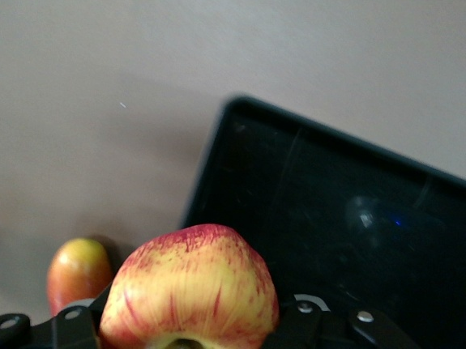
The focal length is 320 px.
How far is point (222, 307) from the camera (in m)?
0.106
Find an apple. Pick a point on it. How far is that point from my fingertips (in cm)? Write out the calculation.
Where the fingertips would meet: pixel (202, 276), depth ≈ 16.4 cm
Apple: pixel (191, 289), depth ≈ 10.7 cm
Ahead = object depth − fingertip depth = 10.7 − 16.4 = -5.7 cm
Right of the fingertips ≈ 0.0 cm
Down from the fingertips ≈ -1.7 cm
Total distance = √(ahead² + right² + down²) = √((-5.7)² + 0.0² + (-1.7)²) = 5.9 cm
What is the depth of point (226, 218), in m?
0.324
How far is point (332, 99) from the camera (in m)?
0.292
